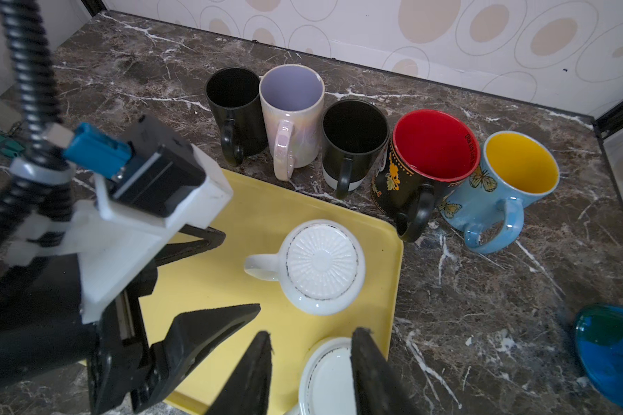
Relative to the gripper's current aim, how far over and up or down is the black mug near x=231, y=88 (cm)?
Left by 11.9 cm and up by 7.9 cm

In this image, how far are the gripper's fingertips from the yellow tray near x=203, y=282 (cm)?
26.0 cm

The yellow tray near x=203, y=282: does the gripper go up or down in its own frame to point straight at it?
Down

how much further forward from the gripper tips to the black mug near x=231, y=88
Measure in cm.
34.3 cm

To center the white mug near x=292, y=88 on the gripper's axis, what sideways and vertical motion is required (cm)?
Left by 2.4 cm and up by 7.9 cm

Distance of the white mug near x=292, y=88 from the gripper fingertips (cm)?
33.1 cm

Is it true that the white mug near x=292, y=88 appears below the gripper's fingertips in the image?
No

